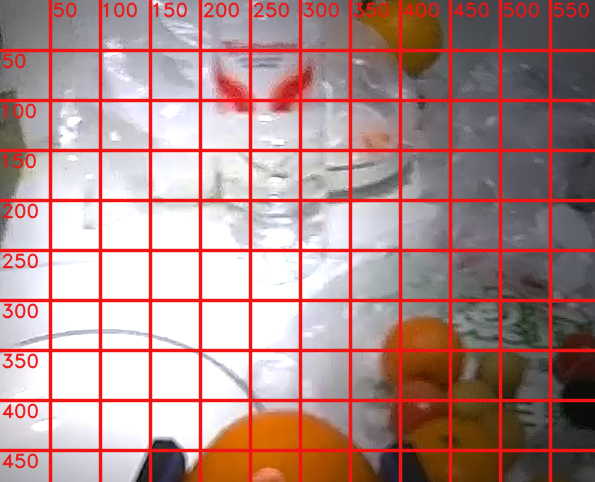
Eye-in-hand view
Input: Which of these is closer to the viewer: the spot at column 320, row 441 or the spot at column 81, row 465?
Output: the spot at column 320, row 441
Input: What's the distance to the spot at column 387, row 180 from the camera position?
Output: approximately 49.5 centimetres
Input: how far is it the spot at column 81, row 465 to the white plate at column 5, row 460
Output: approximately 3.9 centimetres
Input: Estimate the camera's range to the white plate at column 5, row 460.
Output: approximately 22.2 centimetres
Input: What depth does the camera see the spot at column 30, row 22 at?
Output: approximately 55.3 centimetres
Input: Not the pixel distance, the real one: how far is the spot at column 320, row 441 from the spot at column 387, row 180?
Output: approximately 40.8 centimetres
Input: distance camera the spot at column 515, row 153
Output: approximately 33.5 centimetres
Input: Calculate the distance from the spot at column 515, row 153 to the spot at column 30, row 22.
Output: approximately 51.8 centimetres
